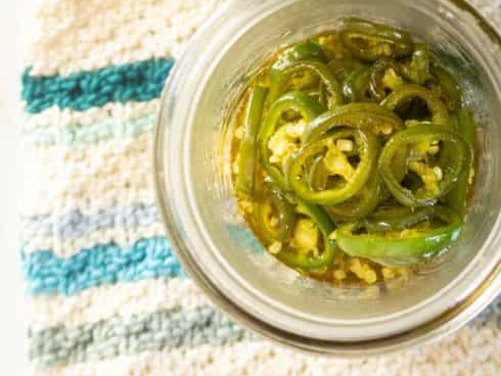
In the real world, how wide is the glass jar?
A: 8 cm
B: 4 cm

A

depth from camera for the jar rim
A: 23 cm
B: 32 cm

B

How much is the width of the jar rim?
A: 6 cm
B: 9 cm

B

